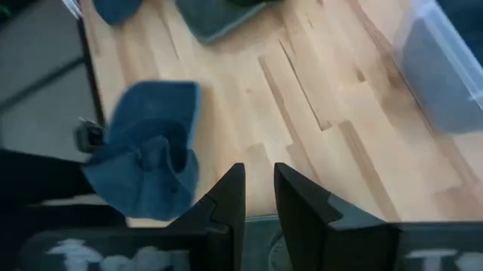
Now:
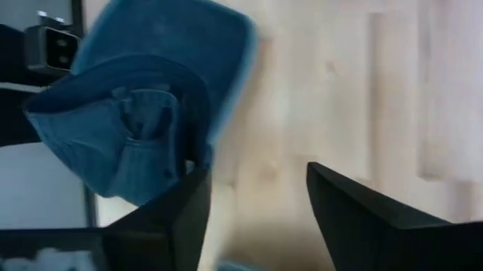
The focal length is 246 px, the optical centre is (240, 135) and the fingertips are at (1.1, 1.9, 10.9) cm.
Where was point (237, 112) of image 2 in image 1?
[200, 133]
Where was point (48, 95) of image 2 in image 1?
[93, 158]
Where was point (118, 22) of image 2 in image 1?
[126, 109]
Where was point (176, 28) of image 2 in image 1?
[158, 102]
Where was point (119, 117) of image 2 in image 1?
[135, 161]
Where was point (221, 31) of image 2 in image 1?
[184, 94]
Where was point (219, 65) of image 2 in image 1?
[186, 111]
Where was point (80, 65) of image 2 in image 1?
[109, 138]
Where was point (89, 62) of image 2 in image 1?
[113, 135]
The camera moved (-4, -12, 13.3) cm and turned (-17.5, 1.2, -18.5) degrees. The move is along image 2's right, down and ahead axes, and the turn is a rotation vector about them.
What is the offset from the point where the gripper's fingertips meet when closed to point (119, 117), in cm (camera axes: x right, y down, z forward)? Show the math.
Same point in image 1: (135, 161)
Lens distortion: small
Corrected for the turn = (135, 161) rotated by (17.5, -1.2, 18.5) degrees = (134, 49)
Disparity in y = 49 − 117 = -68 px
Pixels from centre = 49 − 135 = -86 px
Depth = (focal length × move down − pixels from centre × move ahead) ÷ disparity = (246 × (-12) − (-86) × 13.3) ÷ (-68) = (-2952 − (-1143.8)) ÷ (-68) = -1808.2 ÷ (-68) = 26.6 cm
Right of the camera = (x − centre x) × depth ÷ focal length = (119 − 240) × 26.6 ÷ 246 = -13.1 cm
Down from the camera = (y − centre y) × depth ÷ focal length = (117 − 135) × 26.6 ÷ 246 = -1.9 cm
From the fingertips = (right, down, depth) − fingertips = (-13.1, -1.9, 26.6) − (1.1, 1.9, 10.9) = (-14.2, -3.8, 15.7) cm
Is that point where the fingertips would close? no
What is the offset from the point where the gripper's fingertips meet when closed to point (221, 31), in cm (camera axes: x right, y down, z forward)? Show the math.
Same point in image 1: (184, 94)
Lens distortion: small
Corrected for the turn = (184, 94) rotated by (17.5, -1.2, 18.5) degrees = (203, -9)
Disparity in y = -9 − 31 = -40 px
Pixels from centre = -9 − 135 = -144 px
Depth = (focal length × move down − pixels from centre × move ahead) ÷ disparity = (246 × (-12) − (-144) × 13.3) ÷ (-40) = (-2952 − (-1915.2)) ÷ (-40) = -1036.8 ÷ (-40) = 25.9 cm
Right of the camera = (x − centre x) × depth ÷ focal length = (221 − 240) × 25.9 ÷ 246 = -2.0 cm
Down from the camera = (y − centre y) × depth ÷ focal length = (31 − 135) × 25.9 ÷ 246 = -10.9 cm
From the fingertips = (right, down, depth) − fingertips = (-2.0, -10.9, 25.9) − (1.1, 1.9, 10.9) = (-3.1, -12.8, 15.0) cm
Is that point where the fingertips would close? no
